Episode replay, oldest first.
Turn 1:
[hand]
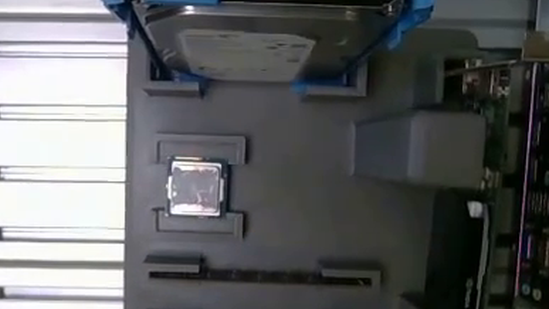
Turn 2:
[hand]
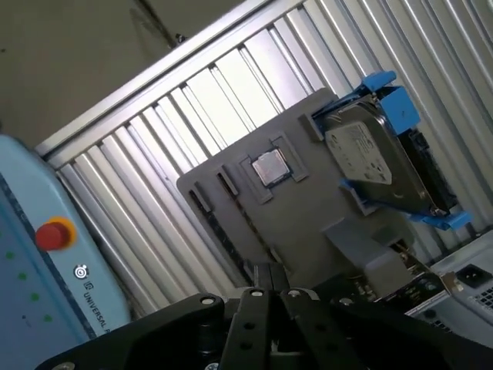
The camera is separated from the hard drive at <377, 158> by nine inches.
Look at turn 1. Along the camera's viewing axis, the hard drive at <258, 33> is nine inches out.
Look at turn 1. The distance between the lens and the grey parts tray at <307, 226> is fourteen inches.
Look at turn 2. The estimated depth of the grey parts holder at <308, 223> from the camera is fourteen inches.
